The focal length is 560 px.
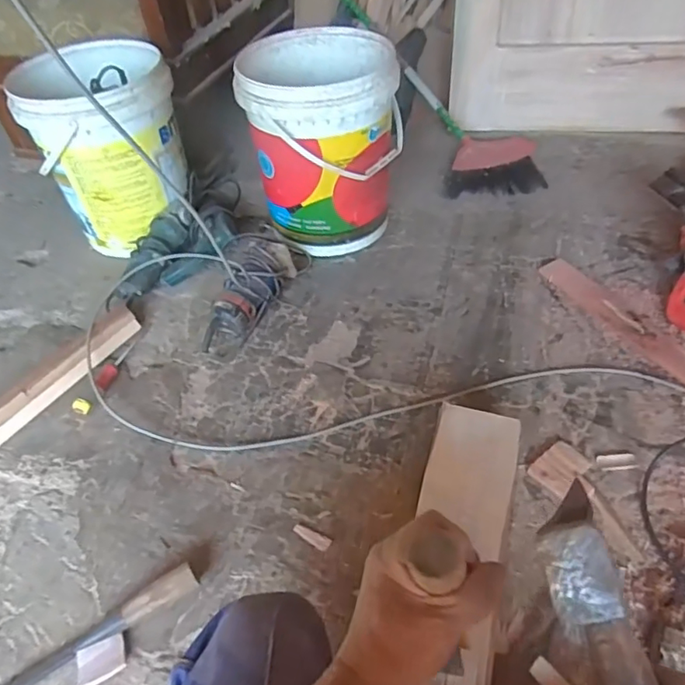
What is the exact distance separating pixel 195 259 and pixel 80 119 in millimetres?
329

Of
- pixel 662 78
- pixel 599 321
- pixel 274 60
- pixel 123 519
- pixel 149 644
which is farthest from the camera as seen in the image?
pixel 662 78

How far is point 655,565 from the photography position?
0.723m

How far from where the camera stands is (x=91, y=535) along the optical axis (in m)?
0.818

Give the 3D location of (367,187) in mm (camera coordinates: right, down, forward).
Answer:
(51, -311, 1132)

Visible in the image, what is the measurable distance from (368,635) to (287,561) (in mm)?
422

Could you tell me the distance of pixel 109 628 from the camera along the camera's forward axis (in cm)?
70.6

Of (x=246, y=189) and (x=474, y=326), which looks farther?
(x=246, y=189)

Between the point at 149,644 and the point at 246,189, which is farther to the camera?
the point at 246,189

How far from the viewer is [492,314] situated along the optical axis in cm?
106.2

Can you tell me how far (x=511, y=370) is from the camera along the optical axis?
0.968 meters

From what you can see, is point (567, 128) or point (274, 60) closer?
point (274, 60)

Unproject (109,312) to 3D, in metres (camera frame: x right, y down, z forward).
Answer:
(-0.451, -0.058, 1.096)

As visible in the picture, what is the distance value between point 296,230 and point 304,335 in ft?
0.850

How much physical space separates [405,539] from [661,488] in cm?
57.7

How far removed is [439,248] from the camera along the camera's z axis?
1211 mm

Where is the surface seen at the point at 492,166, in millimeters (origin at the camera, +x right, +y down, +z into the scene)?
(371, -437, 1402)

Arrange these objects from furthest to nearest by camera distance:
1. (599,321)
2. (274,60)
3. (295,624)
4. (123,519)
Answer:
1. (274,60)
2. (599,321)
3. (123,519)
4. (295,624)

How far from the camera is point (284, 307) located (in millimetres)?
1134

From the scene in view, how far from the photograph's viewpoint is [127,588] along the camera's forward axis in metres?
0.760

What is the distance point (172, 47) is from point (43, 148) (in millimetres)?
405

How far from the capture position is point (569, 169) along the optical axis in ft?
4.516

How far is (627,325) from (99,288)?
1.053 m
